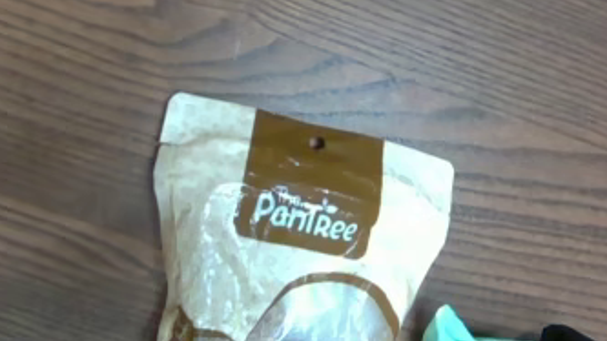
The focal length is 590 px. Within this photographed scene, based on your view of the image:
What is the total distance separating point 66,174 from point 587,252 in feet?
0.930

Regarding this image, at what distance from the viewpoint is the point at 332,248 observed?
0.954ft

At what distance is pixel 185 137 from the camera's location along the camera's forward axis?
286mm

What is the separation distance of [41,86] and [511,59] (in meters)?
0.250

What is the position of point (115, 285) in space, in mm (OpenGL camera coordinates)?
(-95, -58, -293)

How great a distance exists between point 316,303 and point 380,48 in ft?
0.449

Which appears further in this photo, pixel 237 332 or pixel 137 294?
pixel 137 294

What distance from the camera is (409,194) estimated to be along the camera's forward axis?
30.7 cm

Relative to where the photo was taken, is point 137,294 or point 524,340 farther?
point 524,340

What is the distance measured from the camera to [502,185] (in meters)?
0.334

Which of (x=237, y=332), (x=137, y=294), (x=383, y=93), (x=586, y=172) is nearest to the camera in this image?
(x=237, y=332)

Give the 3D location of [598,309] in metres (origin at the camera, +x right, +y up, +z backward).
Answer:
(0.161, -0.076, -0.347)

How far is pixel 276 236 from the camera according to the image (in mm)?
282

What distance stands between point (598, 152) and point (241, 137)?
0.662 feet

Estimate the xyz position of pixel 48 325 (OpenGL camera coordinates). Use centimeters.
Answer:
(-12.7, -7.7, -28.7)

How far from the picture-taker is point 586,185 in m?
0.344

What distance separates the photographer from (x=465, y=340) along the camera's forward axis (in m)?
0.300

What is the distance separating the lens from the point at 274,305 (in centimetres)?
28.3

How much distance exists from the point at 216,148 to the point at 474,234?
0.488 feet

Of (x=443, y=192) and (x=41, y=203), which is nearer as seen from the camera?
(x=41, y=203)

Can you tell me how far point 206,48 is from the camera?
30.0 centimetres

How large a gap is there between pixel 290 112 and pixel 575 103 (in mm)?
160

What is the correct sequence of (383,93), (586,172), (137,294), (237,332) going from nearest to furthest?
(237,332) → (137,294) → (383,93) → (586,172)
